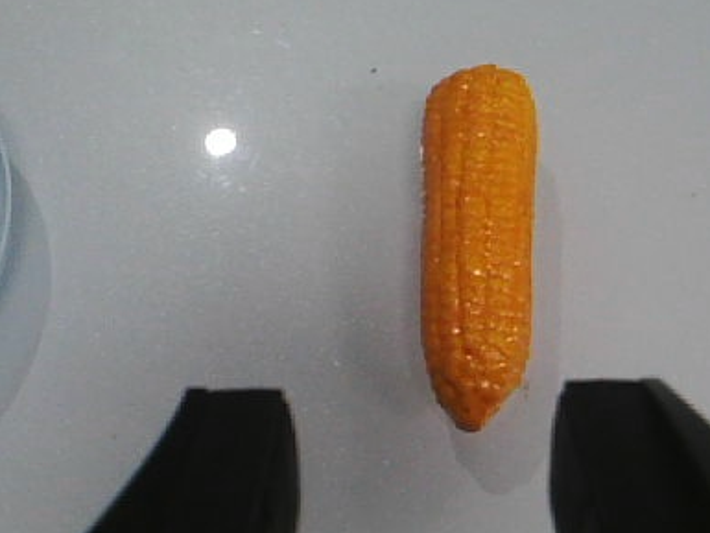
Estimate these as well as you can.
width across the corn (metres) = 0.037
